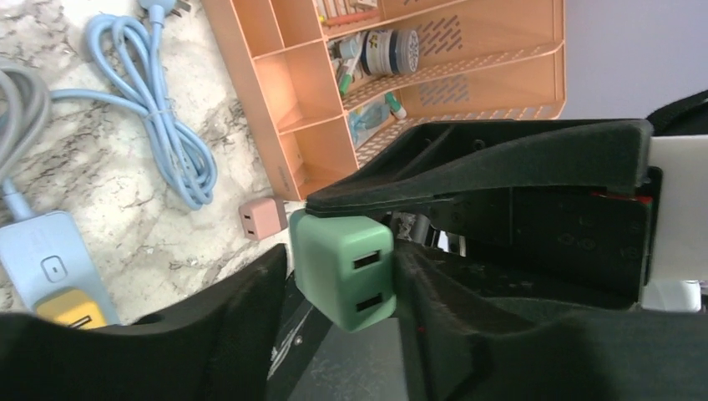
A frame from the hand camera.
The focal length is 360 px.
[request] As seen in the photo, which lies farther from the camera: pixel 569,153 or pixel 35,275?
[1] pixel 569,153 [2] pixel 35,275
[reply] 2
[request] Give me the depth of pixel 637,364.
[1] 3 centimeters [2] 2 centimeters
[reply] 1
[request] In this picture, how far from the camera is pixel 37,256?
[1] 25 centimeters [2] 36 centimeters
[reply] 1
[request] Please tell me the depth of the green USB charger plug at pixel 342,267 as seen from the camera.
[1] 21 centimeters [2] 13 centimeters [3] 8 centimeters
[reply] 2
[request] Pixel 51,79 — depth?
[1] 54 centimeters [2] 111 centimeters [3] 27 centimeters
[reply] 3
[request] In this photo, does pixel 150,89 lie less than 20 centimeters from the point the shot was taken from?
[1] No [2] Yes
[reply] 1
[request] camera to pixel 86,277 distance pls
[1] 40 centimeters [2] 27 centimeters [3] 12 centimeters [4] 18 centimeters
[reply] 2
